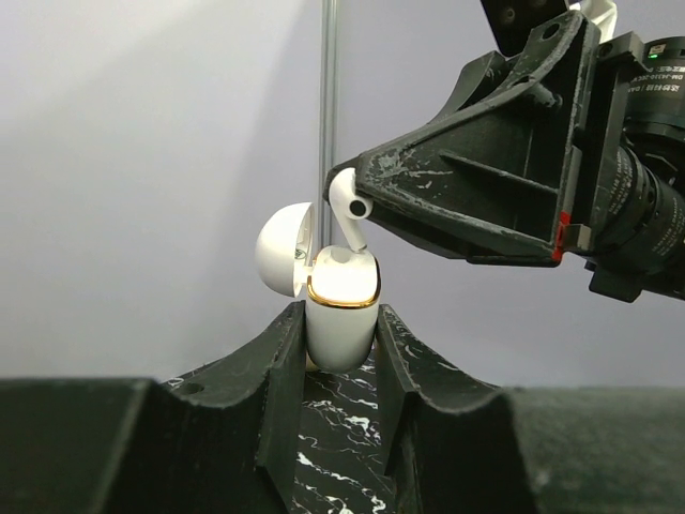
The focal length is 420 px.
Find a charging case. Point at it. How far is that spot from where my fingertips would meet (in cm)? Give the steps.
Where the fingertips would meet: at (338, 315), depth ≈ 14.9 cm
Charging case: at (340, 278), depth ≈ 12.6 cm
Forward = object depth - fingertip depth = 12.6 - 14.9 = -2.3 cm
Right of the fingertips ≈ 0.1 cm
Down from the fingertips ≈ -1.4 cm
Distance = sqrt(forward^2 + right^2 + down^2) = sqrt((-2.3)^2 + 0.1^2 + (-1.4)^2) = 2.7 cm
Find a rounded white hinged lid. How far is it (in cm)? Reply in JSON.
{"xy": [284, 241], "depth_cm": 12.2}
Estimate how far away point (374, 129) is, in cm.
94.5
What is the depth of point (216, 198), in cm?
80.4
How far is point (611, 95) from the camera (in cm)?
16.5
